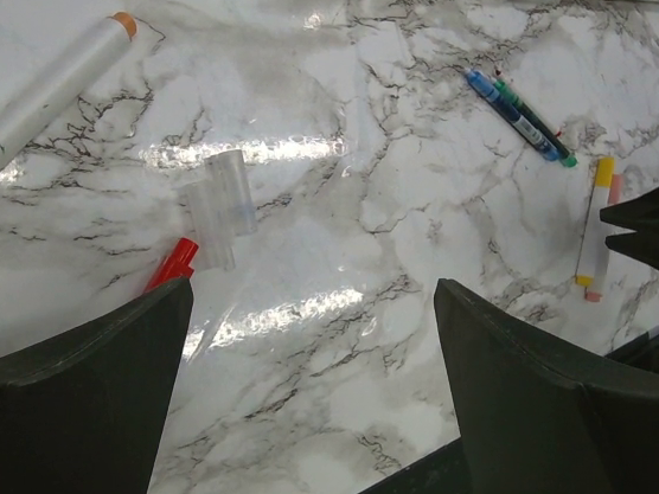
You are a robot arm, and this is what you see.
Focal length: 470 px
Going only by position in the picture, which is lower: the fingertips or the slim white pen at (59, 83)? In the picture, the fingertips appear lower than the slim white pen at (59, 83).
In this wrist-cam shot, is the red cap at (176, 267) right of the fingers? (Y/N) N
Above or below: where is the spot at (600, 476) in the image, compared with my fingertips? In the image, the spot at (600, 476) is below the fingertips.
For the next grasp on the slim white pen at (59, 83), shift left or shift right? Left for the slim white pen at (59, 83).
